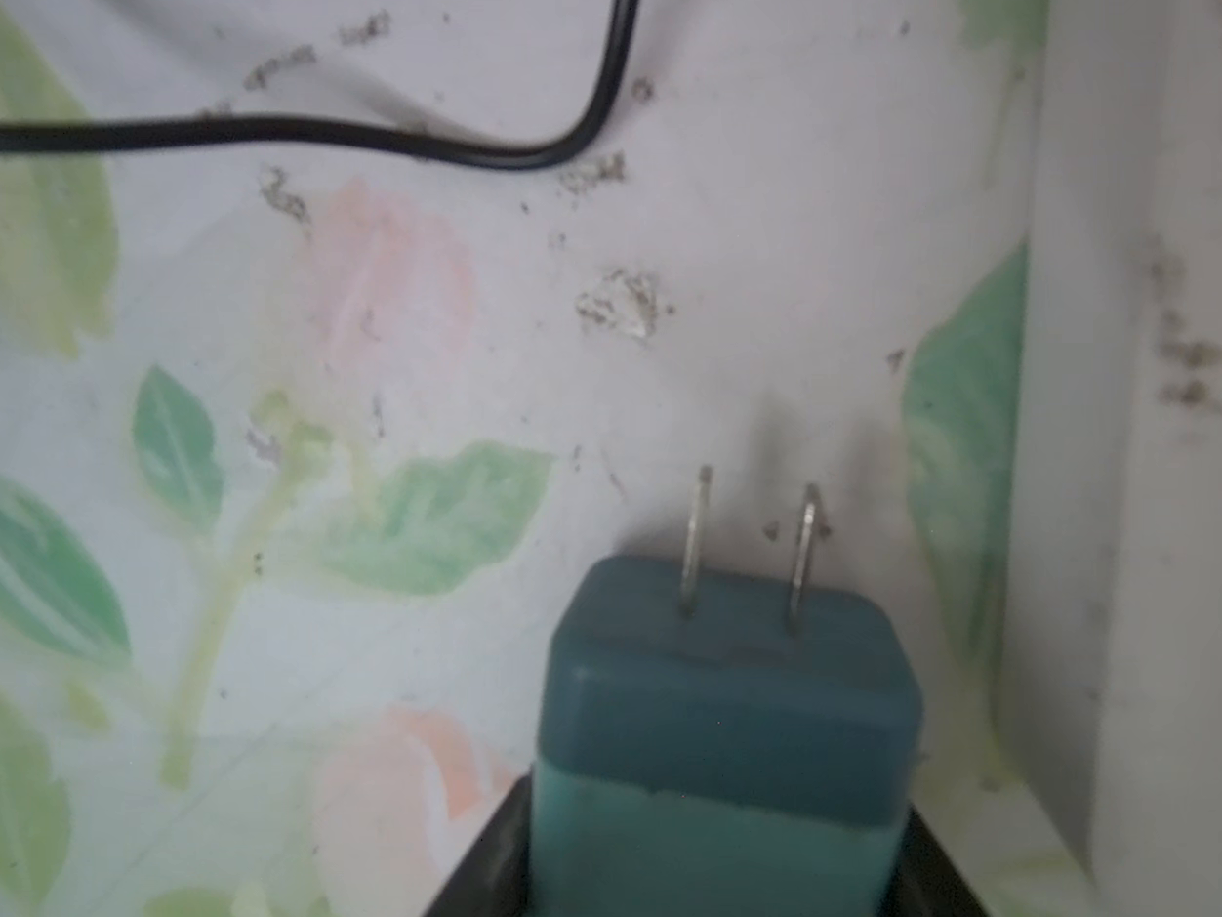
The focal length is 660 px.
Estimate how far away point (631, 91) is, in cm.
8.4
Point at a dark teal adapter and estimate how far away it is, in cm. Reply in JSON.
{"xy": [773, 785], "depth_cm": 6.9}
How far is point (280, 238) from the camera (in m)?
0.09
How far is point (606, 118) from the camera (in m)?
0.09
